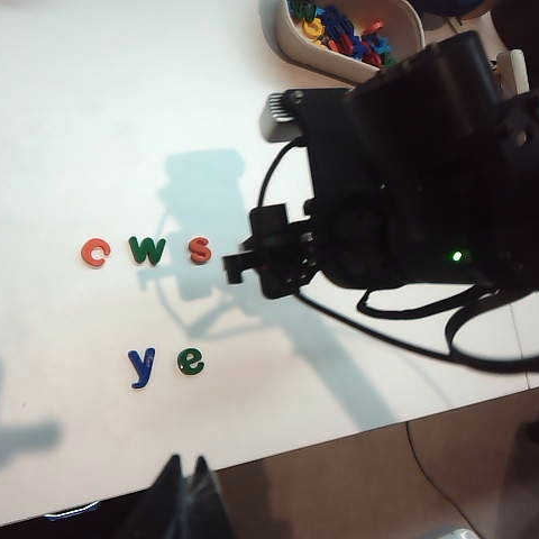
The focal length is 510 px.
In the left-right direction, the red letter at pixel (93, 244) is displaced from the claw by 117 millimeters left.
Only counting the approach direction, the red letter at pixel (93, 244) is forward of the fingertip plane by 330 millimeters.
